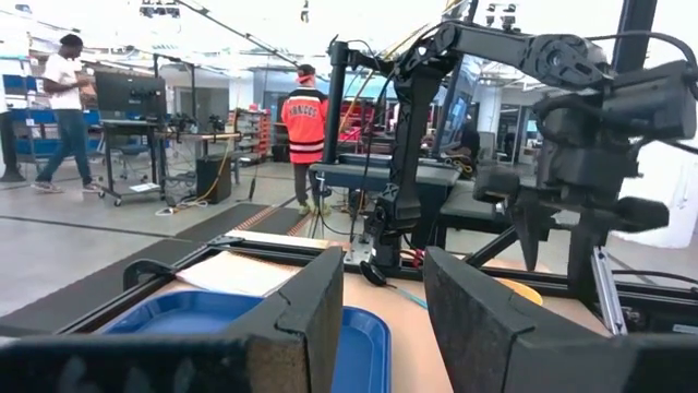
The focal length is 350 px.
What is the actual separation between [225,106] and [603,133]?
529.5 cm

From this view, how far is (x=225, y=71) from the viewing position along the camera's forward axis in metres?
4.972

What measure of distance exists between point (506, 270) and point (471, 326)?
2.222 feet

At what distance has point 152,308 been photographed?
0.535 meters

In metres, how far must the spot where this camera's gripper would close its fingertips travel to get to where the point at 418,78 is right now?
0.521

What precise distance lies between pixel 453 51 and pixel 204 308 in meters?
0.552

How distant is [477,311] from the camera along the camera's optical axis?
70mm

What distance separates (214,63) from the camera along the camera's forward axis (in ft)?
16.182

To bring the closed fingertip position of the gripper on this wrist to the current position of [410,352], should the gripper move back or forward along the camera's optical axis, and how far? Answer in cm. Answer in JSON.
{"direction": "forward", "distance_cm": 39.0}

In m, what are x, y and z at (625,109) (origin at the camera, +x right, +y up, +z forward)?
(0.274, 0.090, 0.350)

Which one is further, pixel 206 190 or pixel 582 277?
pixel 206 190

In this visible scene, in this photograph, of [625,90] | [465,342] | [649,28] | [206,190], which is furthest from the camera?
[206,190]

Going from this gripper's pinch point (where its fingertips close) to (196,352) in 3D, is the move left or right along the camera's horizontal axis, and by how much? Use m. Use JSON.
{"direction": "left", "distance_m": 0.026}

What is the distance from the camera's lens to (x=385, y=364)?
0.440 meters

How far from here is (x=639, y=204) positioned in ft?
1.167

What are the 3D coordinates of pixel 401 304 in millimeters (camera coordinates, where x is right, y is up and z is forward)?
(89, -187, 629)

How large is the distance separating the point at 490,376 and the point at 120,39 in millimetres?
5967

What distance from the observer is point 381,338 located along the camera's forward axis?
0.485m

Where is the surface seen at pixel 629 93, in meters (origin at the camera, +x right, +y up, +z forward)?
(0.281, 0.107, 0.353)

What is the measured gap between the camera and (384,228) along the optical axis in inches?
26.19

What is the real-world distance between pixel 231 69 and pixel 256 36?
0.622m

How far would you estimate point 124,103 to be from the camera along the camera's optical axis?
3574 millimetres

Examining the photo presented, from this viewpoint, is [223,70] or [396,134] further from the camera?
[223,70]

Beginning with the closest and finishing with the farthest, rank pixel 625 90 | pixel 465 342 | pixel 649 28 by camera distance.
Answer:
pixel 465 342, pixel 625 90, pixel 649 28

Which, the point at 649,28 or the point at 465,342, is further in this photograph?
the point at 649,28

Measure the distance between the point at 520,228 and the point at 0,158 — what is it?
206.38 inches

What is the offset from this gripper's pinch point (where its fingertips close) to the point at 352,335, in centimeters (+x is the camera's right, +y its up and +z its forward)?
(-0.9, -18.3, 41.3)
